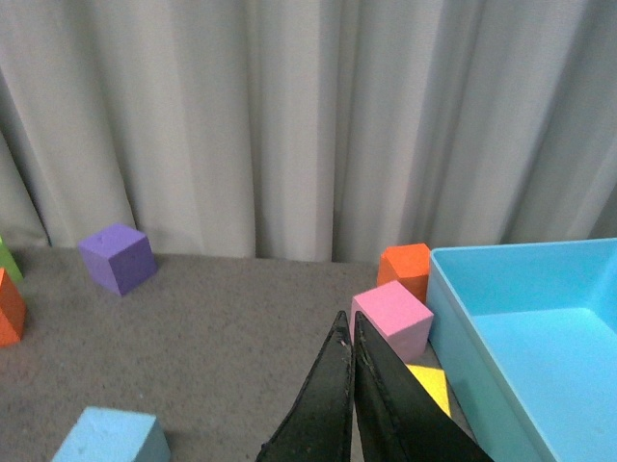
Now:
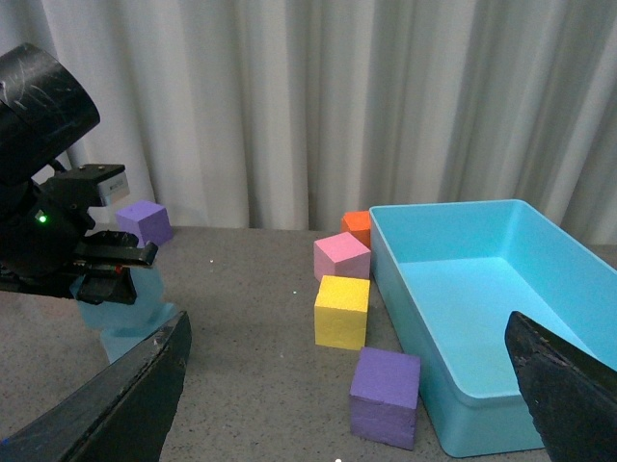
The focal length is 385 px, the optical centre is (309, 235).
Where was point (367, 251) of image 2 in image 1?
[429, 314]
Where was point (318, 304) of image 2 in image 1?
hidden
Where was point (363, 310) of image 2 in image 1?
hidden
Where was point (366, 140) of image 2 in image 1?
[416, 150]
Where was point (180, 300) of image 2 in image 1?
[167, 379]
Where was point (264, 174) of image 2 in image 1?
[277, 191]
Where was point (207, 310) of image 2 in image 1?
[205, 397]
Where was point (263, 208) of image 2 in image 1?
[274, 232]
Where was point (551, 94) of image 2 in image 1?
out of view
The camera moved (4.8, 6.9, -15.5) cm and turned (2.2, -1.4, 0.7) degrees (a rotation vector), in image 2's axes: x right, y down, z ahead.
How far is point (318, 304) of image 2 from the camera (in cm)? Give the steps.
In image 1: hidden, so can't triangulate
Depth ≈ 42.5 cm
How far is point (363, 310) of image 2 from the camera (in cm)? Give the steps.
In image 1: hidden, so can't triangulate
Depth ≈ 41.6 cm
